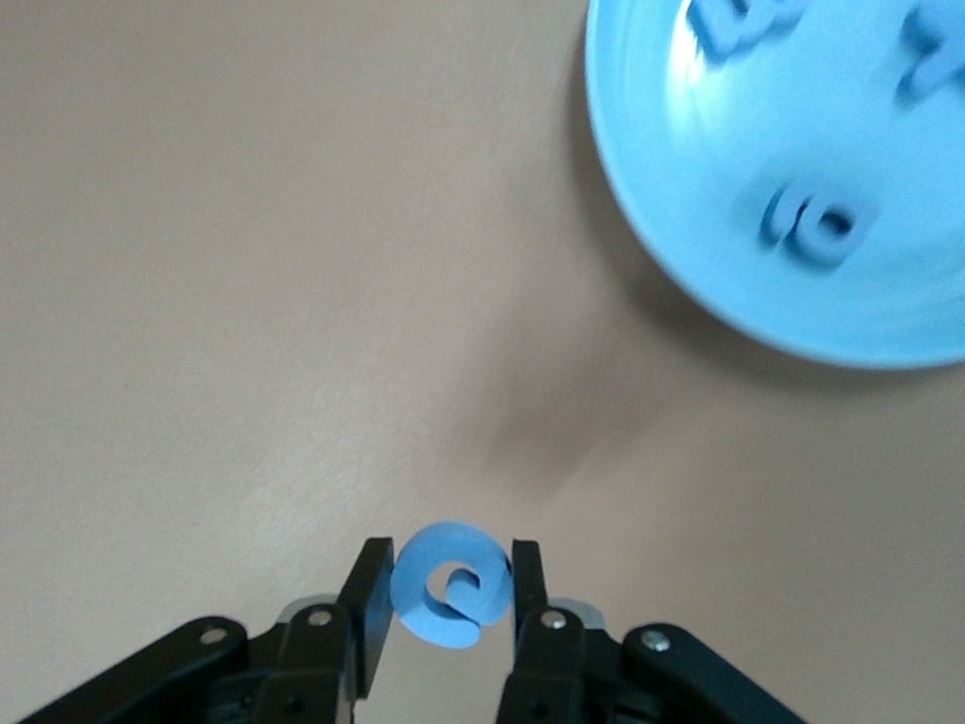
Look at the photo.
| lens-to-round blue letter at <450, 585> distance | 15 centimetres |
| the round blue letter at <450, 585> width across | 3 centimetres |
